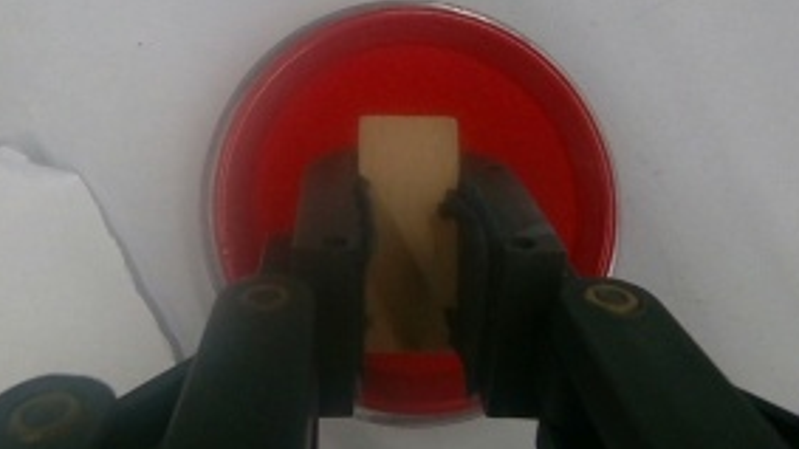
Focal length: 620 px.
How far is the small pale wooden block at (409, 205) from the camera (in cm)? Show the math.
True size ≈ 3.5 cm
Edges: (409, 117), (409, 348)
Apparent size = 348 − 117 = 231 px
Depth = focal length × true size / apparent size = 620 × 3.5 / 231 = 9.4 cm
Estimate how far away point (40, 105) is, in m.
0.123
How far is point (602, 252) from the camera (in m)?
0.117
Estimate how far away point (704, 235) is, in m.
0.135
